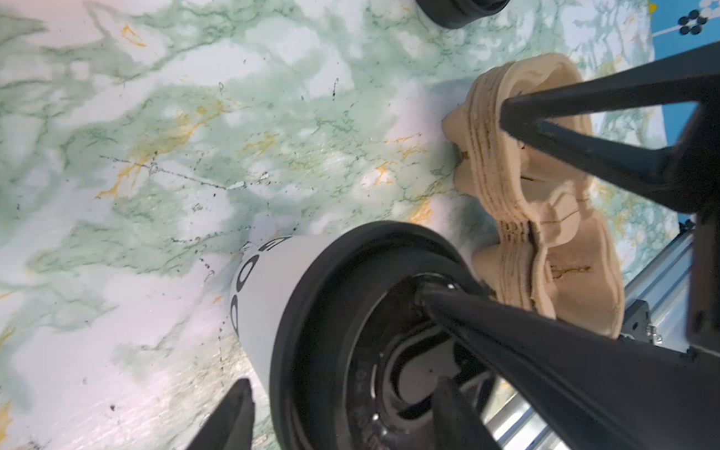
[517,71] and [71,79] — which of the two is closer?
[71,79]

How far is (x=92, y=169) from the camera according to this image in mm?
168

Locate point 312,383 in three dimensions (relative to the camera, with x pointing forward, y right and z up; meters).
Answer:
(0.113, -0.014, -0.042)

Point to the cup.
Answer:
[276,289]

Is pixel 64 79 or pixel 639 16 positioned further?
pixel 639 16

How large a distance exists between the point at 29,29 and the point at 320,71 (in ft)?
0.484

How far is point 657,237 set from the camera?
1.781ft

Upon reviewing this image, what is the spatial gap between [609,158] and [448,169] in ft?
0.514

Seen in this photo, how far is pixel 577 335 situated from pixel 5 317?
8.26 inches

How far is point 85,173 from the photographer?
166mm

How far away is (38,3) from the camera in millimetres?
150

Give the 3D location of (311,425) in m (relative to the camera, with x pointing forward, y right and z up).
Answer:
(0.114, -0.014, -0.054)

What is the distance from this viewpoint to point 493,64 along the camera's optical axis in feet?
1.085

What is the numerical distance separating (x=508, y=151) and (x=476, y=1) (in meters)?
0.111

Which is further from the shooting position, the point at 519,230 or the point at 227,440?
the point at 519,230

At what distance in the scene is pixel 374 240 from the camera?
131mm

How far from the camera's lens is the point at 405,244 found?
0.445ft

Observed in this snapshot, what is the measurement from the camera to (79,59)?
0.161 m
